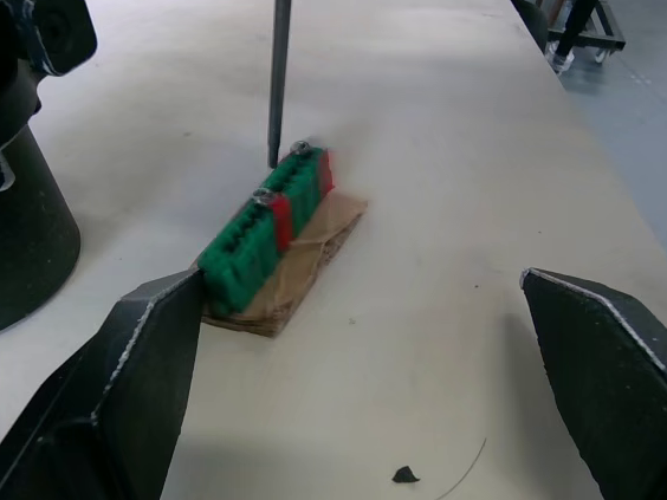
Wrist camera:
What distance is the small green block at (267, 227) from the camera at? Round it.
Approximately 4 inches
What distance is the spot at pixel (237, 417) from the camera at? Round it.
Approximately 3 inches
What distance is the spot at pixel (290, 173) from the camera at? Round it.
Approximately 4 inches
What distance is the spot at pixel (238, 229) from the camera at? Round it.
Approximately 4 inches
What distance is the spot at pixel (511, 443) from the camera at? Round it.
Approximately 3 inches
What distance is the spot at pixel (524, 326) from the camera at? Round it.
Approximately 4 inches
